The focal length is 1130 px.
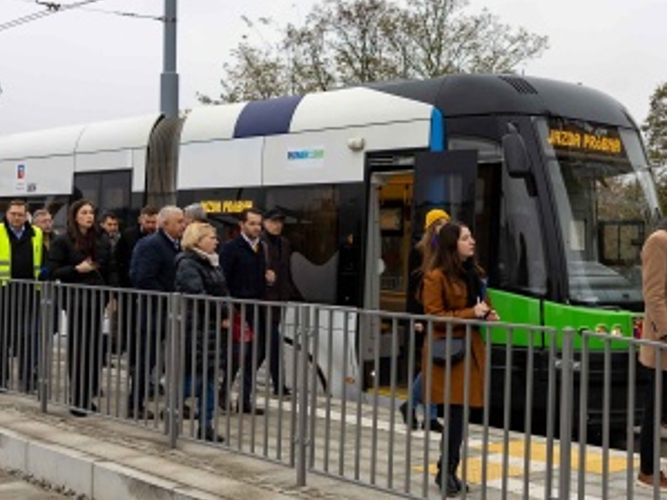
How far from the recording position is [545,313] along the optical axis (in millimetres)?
8536

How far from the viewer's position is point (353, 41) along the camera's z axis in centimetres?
2974

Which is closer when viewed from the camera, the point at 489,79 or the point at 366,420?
the point at 366,420

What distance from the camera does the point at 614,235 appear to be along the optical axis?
9050 mm

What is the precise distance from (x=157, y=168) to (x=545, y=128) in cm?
502

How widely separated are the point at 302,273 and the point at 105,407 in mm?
2784

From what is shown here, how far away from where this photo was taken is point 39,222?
10371mm

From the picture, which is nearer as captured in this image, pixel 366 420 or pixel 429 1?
pixel 366 420

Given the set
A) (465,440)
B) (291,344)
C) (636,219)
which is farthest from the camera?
(636,219)

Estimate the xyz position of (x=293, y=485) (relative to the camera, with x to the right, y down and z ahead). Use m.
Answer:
(-0.22, 1.31, 6.28)

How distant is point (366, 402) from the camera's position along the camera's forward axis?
19.5 feet

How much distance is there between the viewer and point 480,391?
17.6ft

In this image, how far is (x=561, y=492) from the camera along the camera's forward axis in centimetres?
482

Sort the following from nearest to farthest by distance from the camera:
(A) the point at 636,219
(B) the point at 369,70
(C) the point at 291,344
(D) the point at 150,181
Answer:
(C) the point at 291,344, (A) the point at 636,219, (D) the point at 150,181, (B) the point at 369,70

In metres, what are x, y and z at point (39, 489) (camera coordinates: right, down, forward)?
(-1.81, 1.48, 7.05)

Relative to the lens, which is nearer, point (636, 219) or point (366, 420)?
point (366, 420)

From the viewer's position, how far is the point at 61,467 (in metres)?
7.01

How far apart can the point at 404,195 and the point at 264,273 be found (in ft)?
4.64

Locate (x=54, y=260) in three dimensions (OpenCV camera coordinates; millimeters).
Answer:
(-2240, 81, 9205)

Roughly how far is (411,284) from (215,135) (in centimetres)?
375

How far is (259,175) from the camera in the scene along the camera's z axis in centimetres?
1106

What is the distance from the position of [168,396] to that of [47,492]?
929 millimetres

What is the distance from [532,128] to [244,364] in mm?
3437
